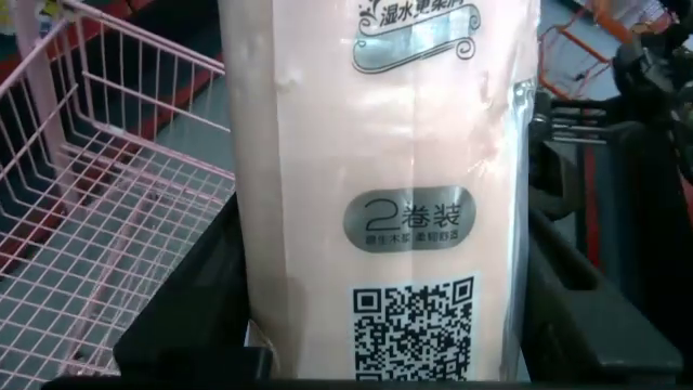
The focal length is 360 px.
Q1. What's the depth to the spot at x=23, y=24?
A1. 45.2 cm

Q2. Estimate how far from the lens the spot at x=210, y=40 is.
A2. 132.3 cm

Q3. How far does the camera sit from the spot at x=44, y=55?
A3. 48.9 cm

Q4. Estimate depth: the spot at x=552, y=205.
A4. 144.2 cm

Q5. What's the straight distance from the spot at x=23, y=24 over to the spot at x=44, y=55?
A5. 4.5 cm

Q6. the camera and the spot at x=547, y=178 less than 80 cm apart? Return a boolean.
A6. false

